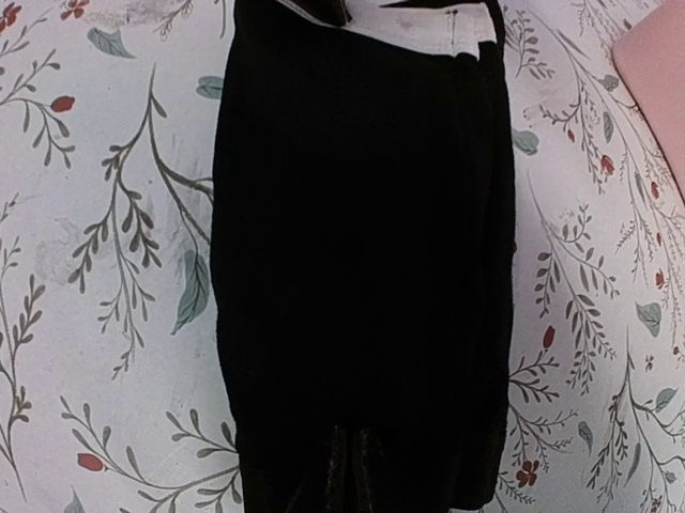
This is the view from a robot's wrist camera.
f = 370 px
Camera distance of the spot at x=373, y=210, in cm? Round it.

11 centimetres

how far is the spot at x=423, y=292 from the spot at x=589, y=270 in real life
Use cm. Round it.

10 centimetres

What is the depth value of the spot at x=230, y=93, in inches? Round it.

4 inches

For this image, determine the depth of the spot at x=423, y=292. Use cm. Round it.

11 centimetres

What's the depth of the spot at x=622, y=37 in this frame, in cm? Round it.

16 centimetres

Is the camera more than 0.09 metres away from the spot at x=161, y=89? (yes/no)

yes

